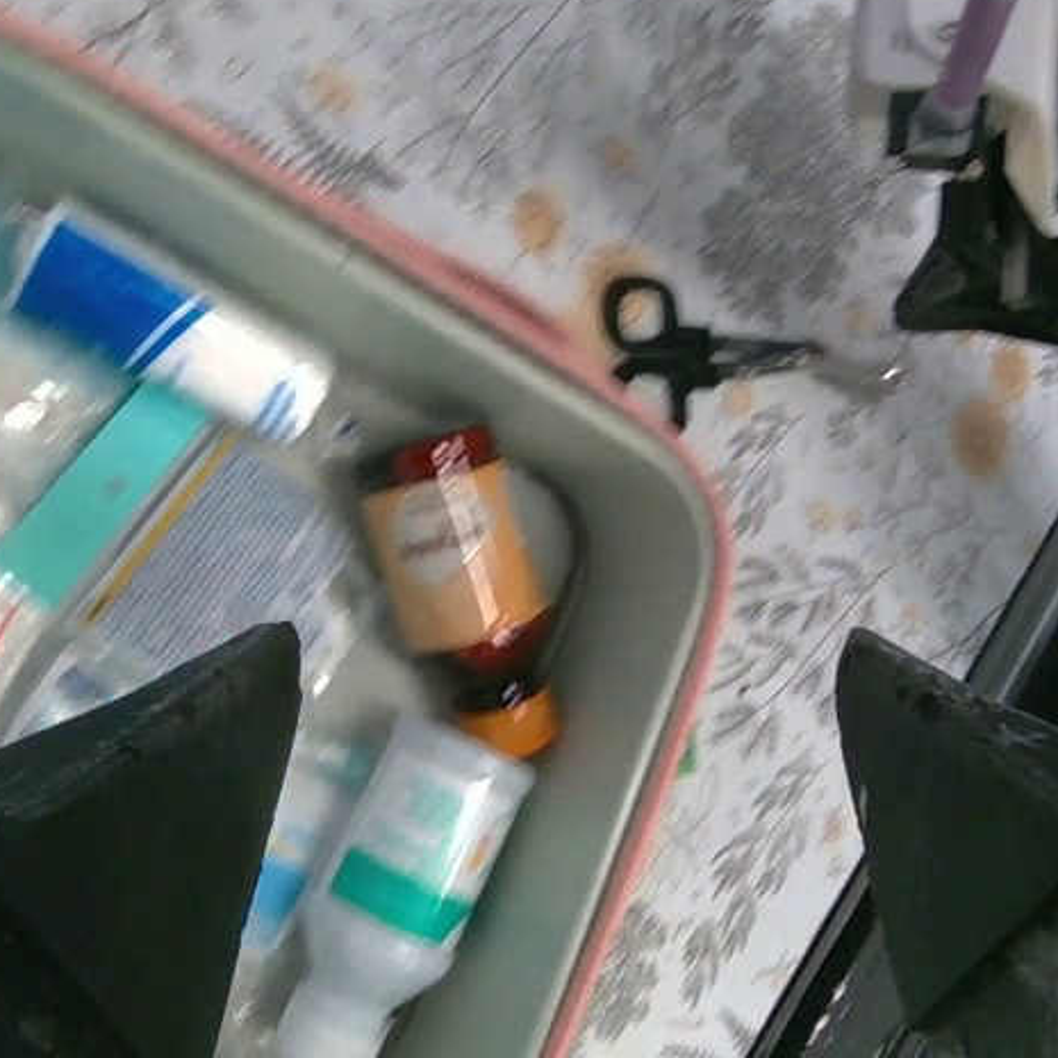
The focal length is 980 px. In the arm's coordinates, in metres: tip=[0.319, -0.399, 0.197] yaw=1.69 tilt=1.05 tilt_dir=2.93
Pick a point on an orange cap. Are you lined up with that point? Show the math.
Orange cap: at (517, 726)
Where the gripper would land if lowered straight down: (286, 627)
Offset right in the image ~ 0.058 m
Offset up in the image ~ -0.029 m
Image right, in the arm's axes = (cos(yaw), sin(yaw)) = (cos(1.69), sin(1.69)) = (-0.119, 0.993)
Image up, in the arm's axes = (-sin(yaw), cos(yaw)) = (-0.993, -0.119)
Move = offset right * image right + offset up * image up = 0.058 * (-0.119, 0.993) + (-0.029) * (-0.993, -0.119) = (0.022, 0.061) m
Target = tip + move = (0.319, -0.399) + (0.022, 0.061) = (0.341, -0.338) m
Distance to move = sqrt(0.022**2 + 0.061**2) = 0.065 m
Lined up (within 0.02 m)? 0.065 >= 0.02, so no
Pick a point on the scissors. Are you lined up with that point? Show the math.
Scissors: at (692, 358)
Where the gripper would land if lowered straight down: (286, 627)
Offset right in the image ~ 0.150 m
Offset up in the image ~ 0.103 m
Image right, in the arm's axes = (cos(yaw), sin(yaw)) = (cos(1.69), sin(1.69)) = (-0.119, 0.993)
Image up, in the arm's axes = (-sin(yaw), cos(yaw)) = (-0.993, -0.119)
Move = offset right * image right + offset up * image up = 0.150 * (-0.119, 0.993) + 0.103 * (-0.993, -0.119) = (-0.120, 0.137) m
Target = tip + move = (0.319, -0.399) + (-0.120, 0.137) = (0.199, -0.262) m
Distance to move = sqrt((-0.120)**2 + 0.137**2) = 0.182 m
Lined up (within 0.02 m)? 0.182 >= 0.02, so no
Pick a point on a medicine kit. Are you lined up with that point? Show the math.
Medicine kit: at (35, 513)
Where the gripper would land if lowered straight down: (286, 627)
Offset right in the image ~ -0.071 m
Offset up in the image ~ 0.030 m
Image right, in the arm's axes = (cos(yaw), sin(yaw)) = (cos(1.69), sin(1.69)) = (-0.119, 0.993)
Image up, in the arm's axes = (-sin(yaw), cos(yaw)) = (-0.993, -0.119)
Move = offset right * image right + offset up * image up = -0.071 * (-0.119, 0.993) + 0.030 * (-0.993, -0.119) = (-0.021, -0.074) m
Target = tip + move = (0.319, -0.399) + (-0.021, -0.074) = (0.298, -0.473) m
Distance to move = sqrt((-0.021)**2 + (-0.074)**2) = 0.077 m
Lined up (within 0.02 m)? 0.077 >= 0.02, so no
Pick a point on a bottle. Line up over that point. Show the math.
Bottle: at (385, 915)
Where the gripper would land if lowered straight down: (286, 627)
Offset right in the image ~ 0.018 m
Offset up in the image ~ -0.078 m
Image right, in the arm's axes = (cos(yaw), sin(yaw)) = (cos(1.69), sin(1.69)) = (-0.119, 0.993)
Image up, in the arm's axes = (-sin(yaw), cos(yaw)) = (-0.993, -0.119)
Move = offset right * image right + offset up * image up = 0.018 * (-0.119, 0.993) + (-0.078) * (-0.993, -0.119) = (0.075, 0.027) m
Target = tip + move = (0.319, -0.399) + (0.075, 0.027) = (0.394, -0.372) m
Distance to move = sqrt(0.075**2 + 0.027**2) = 0.080 m
Lined up to begin with (within 0.02 m)? 0.080 >= 0.02, so no
